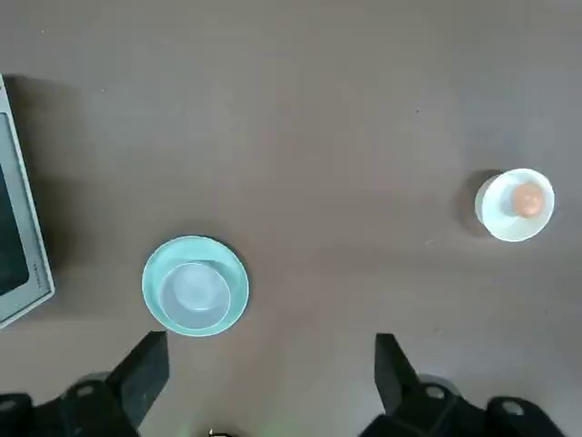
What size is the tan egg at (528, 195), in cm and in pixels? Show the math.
Actual span ≈ 5.8 cm
Edges: (528, 183), (528, 218)
Apparent span = 218 − 183 = 35 px
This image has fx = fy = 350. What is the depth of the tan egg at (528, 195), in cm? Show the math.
Distance = focal length × actual span ÷ apparent span = 350 × 5.8 ÷ 35 = 58.0 cm
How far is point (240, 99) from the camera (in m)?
0.572
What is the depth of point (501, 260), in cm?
63.4
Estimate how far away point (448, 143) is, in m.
0.591
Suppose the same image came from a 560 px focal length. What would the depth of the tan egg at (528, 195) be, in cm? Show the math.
Distance = focal length × actual span ÷ apparent span = 560 × 5.8 ÷ 35 = 92.8 cm
